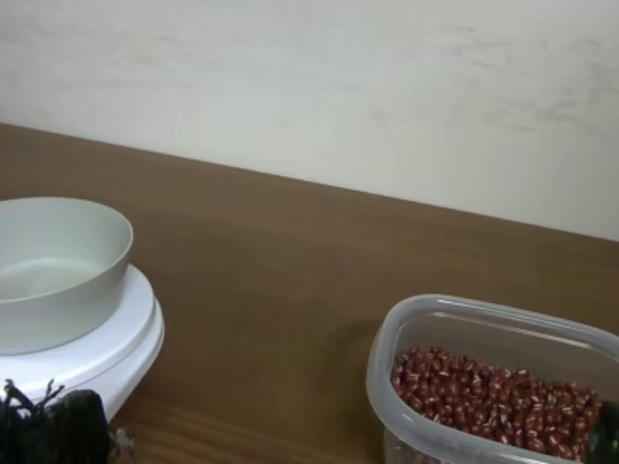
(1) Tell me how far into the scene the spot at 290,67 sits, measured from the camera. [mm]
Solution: 596 mm
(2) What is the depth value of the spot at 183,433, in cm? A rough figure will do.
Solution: 30 cm
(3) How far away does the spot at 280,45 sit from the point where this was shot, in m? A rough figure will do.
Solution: 0.59 m
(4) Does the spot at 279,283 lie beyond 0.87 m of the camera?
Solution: no
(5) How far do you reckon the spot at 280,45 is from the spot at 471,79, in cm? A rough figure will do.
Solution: 22 cm
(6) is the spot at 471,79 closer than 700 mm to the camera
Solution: yes
